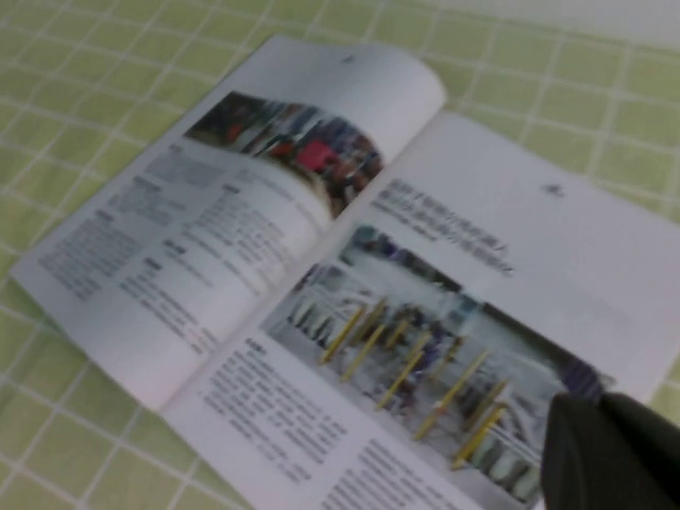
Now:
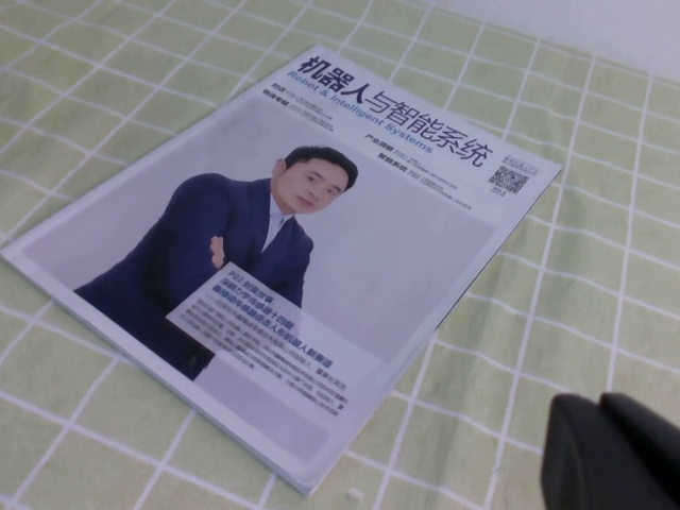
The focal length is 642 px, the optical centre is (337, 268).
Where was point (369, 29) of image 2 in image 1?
[504, 71]
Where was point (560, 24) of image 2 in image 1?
out of view
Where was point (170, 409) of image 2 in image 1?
out of view
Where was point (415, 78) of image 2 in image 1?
[559, 134]
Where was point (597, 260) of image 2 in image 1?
out of view
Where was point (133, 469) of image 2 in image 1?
out of view
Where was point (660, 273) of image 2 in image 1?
out of view
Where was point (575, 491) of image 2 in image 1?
on the gripper
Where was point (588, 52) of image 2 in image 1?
out of view
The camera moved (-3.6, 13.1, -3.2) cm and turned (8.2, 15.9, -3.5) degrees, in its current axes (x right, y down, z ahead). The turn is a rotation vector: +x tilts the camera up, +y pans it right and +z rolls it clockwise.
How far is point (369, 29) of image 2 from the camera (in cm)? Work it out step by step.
Same point in image 1: (504, 71)
Lens distortion: small
Corrected for the turn = (504, 71) rotated by (-8.2, -15.9, 3.5) degrees = (328, 178)
Parallax in y = 178 − 29 = 149 px
Pixels from centre = 178 − 268 = -90 px
Depth = (focal length × move down − pixels from centre × move ahead) ÷ parallax = (642 × 13.1 − (-90) × (-3.2)) ÷ 149 = (8410.2 − 288) ÷ 149 = 8122.2 ÷ 149 = 54.5 cm
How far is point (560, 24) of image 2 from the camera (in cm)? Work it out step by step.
Same point in image 1: out of view, so can't triangulate
Estimated depth ≈ 55.7 cm
